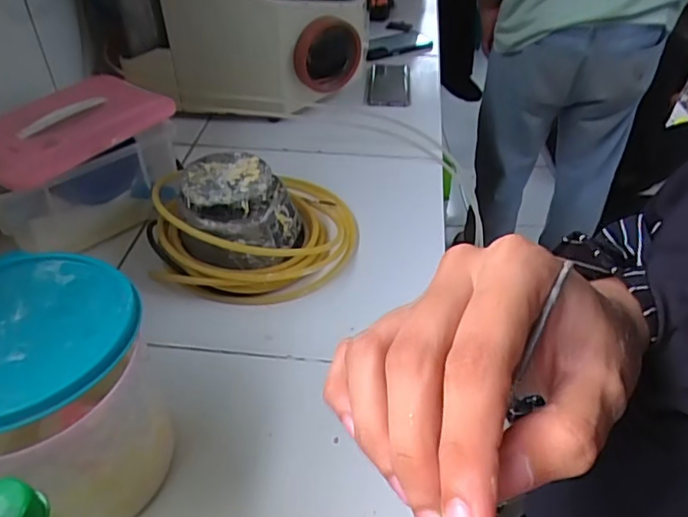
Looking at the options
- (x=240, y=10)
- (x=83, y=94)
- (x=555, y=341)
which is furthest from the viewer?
(x=240, y=10)

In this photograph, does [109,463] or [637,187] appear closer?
[109,463]

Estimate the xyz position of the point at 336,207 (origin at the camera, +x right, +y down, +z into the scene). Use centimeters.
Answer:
(-1.1, -6.8, 74.2)

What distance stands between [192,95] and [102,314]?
537 millimetres

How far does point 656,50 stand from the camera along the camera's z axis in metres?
1.261

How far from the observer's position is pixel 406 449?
150 millimetres

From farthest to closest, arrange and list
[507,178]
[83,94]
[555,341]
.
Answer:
1. [507,178]
2. [83,94]
3. [555,341]

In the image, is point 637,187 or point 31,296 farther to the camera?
point 637,187

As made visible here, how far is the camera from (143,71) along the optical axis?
89.1 centimetres

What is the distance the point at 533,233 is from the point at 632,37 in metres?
0.874

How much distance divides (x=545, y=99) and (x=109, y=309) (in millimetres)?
1233

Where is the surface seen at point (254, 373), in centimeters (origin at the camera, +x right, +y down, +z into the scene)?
(-9.1, 11.7, 56.3)

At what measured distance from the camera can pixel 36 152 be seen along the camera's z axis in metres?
0.615

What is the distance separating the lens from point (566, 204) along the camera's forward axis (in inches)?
64.48

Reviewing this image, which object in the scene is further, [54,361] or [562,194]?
[562,194]

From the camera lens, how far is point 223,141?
0.895 meters

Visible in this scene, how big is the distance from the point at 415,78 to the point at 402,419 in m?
1.084

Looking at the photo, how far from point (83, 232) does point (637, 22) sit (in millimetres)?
1206

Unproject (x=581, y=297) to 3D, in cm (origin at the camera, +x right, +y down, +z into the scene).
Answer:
(7.8, 1.3, 18.3)

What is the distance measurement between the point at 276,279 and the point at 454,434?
0.476 m

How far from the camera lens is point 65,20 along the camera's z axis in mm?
798

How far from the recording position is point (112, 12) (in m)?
0.871

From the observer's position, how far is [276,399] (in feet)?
1.762
